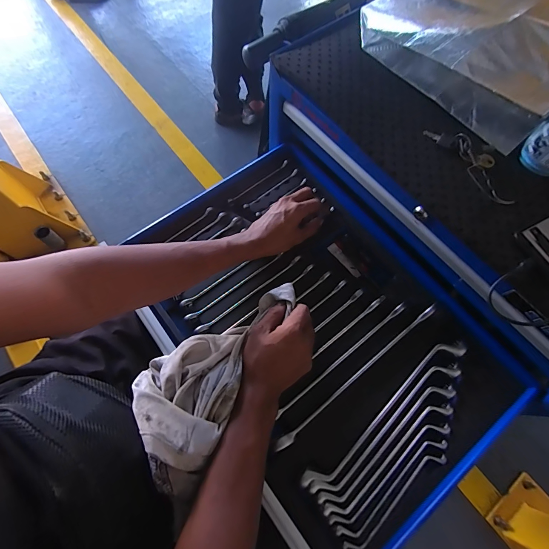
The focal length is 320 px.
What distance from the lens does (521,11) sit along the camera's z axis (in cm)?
48.6

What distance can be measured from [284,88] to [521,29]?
0.356 m

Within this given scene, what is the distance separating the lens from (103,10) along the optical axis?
82.68 inches

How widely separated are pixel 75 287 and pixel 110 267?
4.2 cm

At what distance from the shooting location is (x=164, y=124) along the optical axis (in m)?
1.723

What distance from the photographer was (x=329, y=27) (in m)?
0.540

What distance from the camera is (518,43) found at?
455mm

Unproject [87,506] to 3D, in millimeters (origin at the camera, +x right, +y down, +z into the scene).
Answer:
(-178, 221, 301)

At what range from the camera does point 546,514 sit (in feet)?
3.374

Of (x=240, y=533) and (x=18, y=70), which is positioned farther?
(x=18, y=70)

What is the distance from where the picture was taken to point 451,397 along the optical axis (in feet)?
1.575

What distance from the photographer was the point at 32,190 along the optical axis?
1391 millimetres

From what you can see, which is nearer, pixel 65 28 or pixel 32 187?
pixel 32 187

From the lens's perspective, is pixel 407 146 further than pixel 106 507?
Yes

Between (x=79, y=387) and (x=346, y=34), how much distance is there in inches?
26.24

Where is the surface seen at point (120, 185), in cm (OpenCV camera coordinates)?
(-76.2, -44.1, 156.5)

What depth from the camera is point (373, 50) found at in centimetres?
51.3

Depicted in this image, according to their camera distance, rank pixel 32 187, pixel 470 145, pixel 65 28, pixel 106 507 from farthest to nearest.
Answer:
pixel 65 28 > pixel 32 187 > pixel 470 145 > pixel 106 507

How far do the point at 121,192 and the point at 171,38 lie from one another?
4.127 feet

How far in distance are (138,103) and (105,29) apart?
726 millimetres

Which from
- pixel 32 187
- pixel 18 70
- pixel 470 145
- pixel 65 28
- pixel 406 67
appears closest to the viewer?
pixel 470 145

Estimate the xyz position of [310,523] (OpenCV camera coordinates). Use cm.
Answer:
(4.8, 32.9, 41.8)
